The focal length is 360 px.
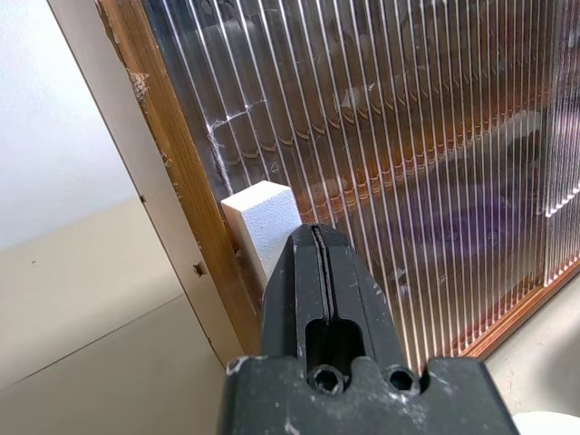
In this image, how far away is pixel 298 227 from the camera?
10.6cm

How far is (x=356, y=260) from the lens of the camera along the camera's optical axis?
0.08 metres

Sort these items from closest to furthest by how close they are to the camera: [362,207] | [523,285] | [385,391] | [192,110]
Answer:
1. [385,391]
2. [192,110]
3. [362,207]
4. [523,285]

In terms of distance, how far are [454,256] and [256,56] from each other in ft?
0.47

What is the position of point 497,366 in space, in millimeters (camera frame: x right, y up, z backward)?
(131, -94, -223)

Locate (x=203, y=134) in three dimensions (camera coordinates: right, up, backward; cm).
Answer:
(-2.5, 2.5, -10.4)

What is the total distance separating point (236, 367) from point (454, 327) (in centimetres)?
18.9

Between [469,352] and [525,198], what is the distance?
10.1 cm

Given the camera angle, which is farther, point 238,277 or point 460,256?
point 460,256

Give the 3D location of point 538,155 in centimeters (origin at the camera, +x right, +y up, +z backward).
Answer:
(14.3, 3.7, -20.2)

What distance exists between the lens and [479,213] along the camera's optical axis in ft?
0.62

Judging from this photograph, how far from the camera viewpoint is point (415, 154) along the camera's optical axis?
0.16m

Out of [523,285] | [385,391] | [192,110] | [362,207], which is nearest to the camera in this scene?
[385,391]

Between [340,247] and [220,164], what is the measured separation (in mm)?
45

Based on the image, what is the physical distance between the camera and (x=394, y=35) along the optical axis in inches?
5.10

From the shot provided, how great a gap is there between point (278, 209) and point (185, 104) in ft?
0.13

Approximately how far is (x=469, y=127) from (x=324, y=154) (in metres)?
0.09

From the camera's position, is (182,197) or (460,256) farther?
(460,256)

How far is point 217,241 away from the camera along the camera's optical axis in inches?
4.38

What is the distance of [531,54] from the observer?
0.18 metres

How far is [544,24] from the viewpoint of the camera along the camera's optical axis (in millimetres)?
182

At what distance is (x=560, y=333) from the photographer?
0.23 meters
